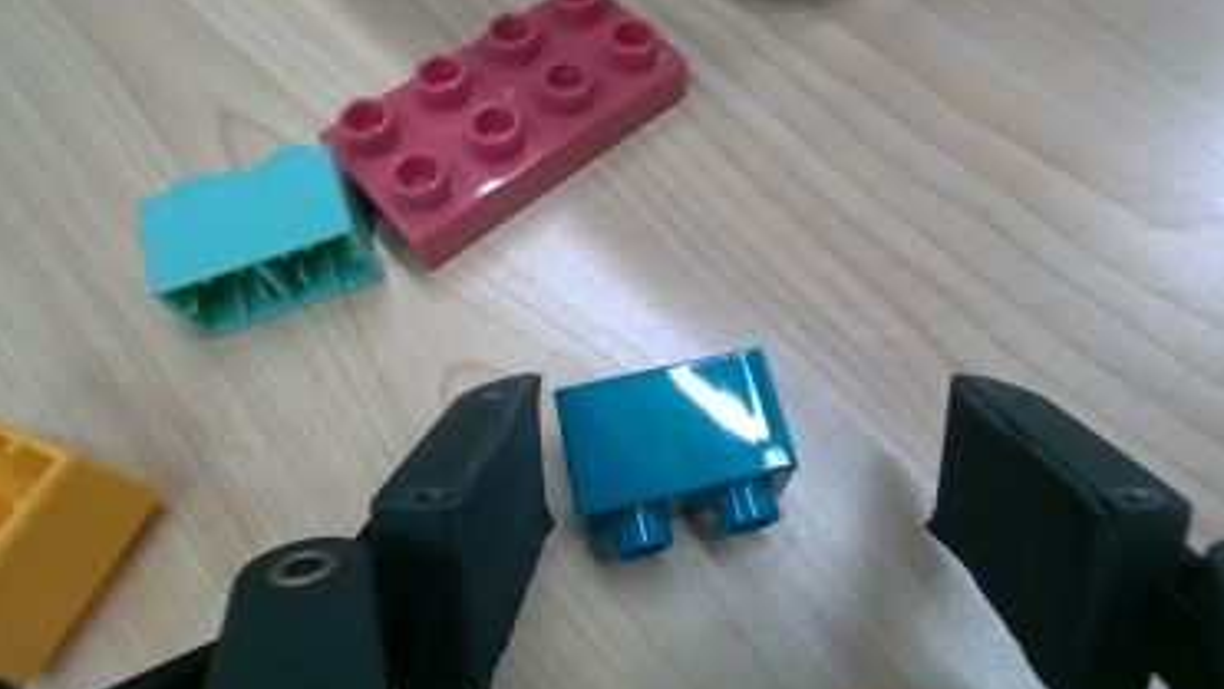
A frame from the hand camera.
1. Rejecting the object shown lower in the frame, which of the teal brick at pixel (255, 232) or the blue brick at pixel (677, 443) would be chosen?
the teal brick
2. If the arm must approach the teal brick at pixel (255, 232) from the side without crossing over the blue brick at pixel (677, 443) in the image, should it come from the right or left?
left
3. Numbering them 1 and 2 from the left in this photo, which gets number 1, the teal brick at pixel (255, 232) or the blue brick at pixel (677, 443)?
the teal brick
